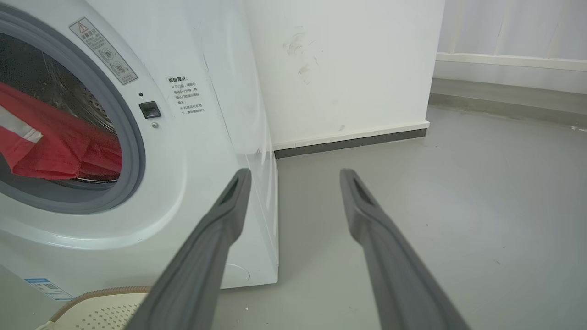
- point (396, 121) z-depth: 0.962 meters
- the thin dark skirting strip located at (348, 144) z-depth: 1.022 meters
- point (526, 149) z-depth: 0.822 meters
